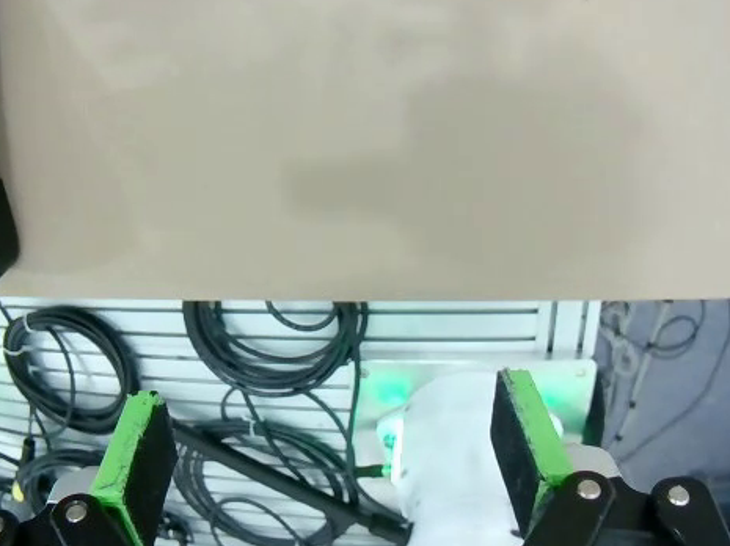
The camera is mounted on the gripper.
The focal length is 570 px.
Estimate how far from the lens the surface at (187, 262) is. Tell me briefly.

Approximately 14 in.

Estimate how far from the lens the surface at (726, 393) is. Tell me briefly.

About 56 in from the camera.

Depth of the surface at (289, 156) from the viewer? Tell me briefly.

Roughly 13 in from the viewpoint.

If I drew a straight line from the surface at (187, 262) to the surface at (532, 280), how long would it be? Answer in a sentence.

The distance is about 9 in.

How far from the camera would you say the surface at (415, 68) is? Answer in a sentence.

It's about 12 in away.

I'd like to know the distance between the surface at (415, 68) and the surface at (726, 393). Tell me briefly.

Estimated: 63 in.

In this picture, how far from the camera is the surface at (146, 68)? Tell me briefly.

Approximately 12 in.

